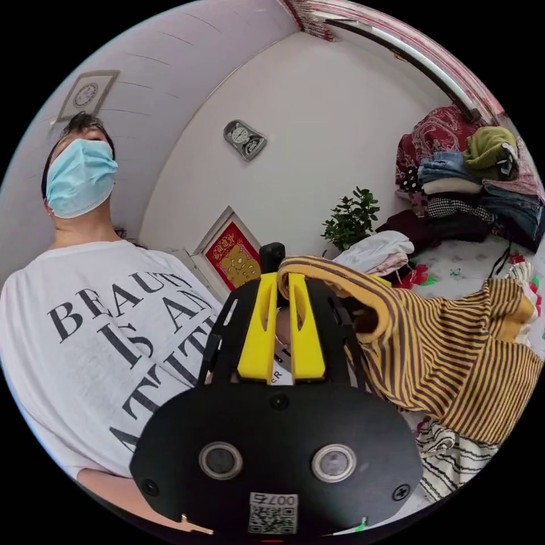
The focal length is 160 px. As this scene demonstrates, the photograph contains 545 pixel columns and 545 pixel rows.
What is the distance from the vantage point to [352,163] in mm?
1405

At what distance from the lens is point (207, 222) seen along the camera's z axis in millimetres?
2419

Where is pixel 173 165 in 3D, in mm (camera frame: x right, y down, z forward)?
(-1848, -2081, 2157)

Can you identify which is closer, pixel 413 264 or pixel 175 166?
pixel 413 264

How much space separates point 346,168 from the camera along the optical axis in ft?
4.795

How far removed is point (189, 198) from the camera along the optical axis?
234.2 centimetres

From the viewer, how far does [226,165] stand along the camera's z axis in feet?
6.330

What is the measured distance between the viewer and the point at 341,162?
145.4 cm

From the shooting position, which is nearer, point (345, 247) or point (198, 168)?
point (345, 247)

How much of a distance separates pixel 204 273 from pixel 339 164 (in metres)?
2.842

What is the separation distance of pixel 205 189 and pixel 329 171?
185.0 centimetres

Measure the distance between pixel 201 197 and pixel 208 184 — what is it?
252mm

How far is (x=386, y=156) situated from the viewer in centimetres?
119.3

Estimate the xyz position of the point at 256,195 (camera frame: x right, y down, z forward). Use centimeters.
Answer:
(-24.1, -113.1, 198.6)

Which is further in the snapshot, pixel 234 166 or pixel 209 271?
pixel 209 271

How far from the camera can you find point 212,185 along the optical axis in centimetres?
212.2

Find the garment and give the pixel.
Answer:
(454, 357)

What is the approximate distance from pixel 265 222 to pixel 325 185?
0.907 metres

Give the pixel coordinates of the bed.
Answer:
[465,264]
